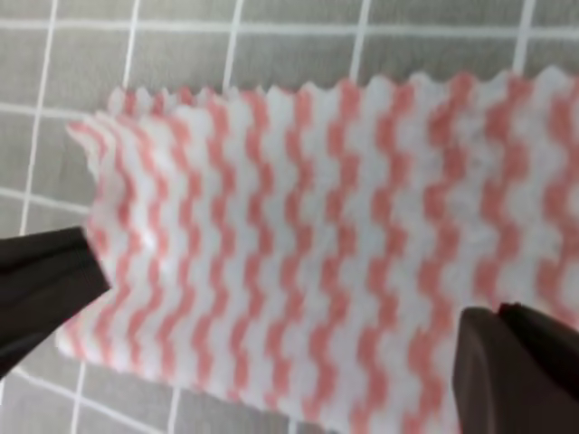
sensor-to-pixel 171,261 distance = 20 centimetres.
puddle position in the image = Can't see any puddle.
farther of pixel 362,166 and pixel 71,92 = Pixel 71,92.
striped towel position in the image = 298,180
